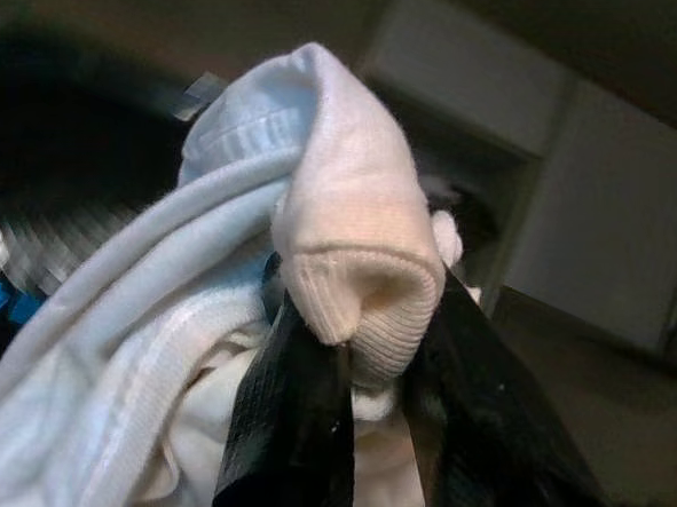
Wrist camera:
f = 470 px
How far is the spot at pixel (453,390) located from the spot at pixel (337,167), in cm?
3.4 cm.
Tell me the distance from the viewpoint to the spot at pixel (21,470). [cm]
9.6 cm.
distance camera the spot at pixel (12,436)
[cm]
10.2 cm.
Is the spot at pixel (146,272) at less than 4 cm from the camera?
No.
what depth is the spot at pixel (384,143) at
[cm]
7.4 cm.
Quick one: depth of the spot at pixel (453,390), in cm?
6.0 cm.
